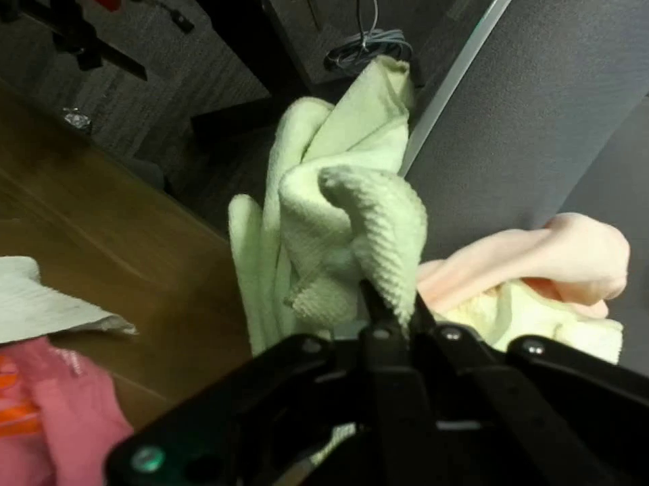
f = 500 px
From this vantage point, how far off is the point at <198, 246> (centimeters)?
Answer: roughly 65.7 cm
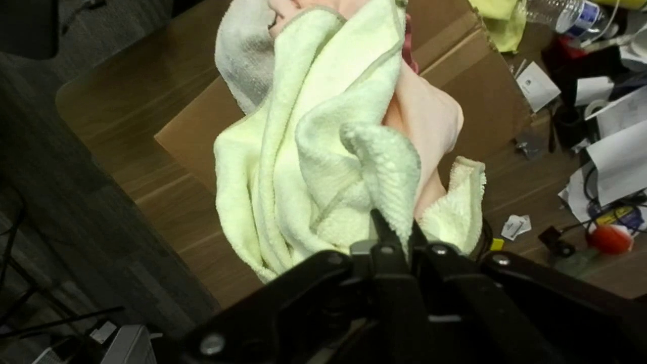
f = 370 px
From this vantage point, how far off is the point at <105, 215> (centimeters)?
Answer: roughly 167.6 cm
